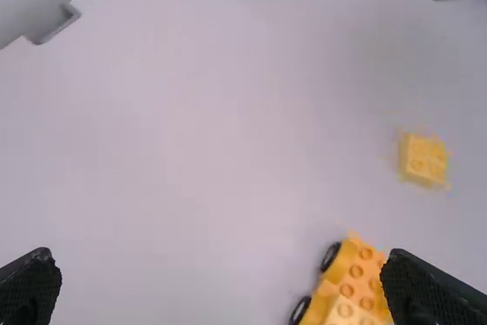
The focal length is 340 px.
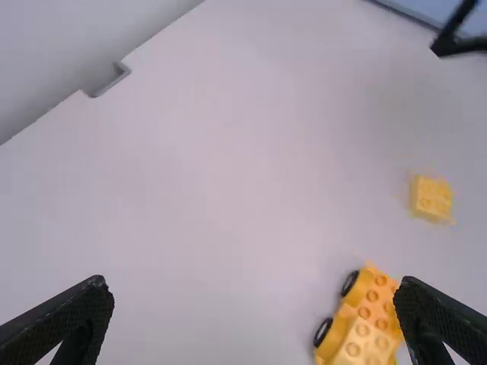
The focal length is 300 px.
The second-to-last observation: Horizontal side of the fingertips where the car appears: right
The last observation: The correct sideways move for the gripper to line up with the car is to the right.
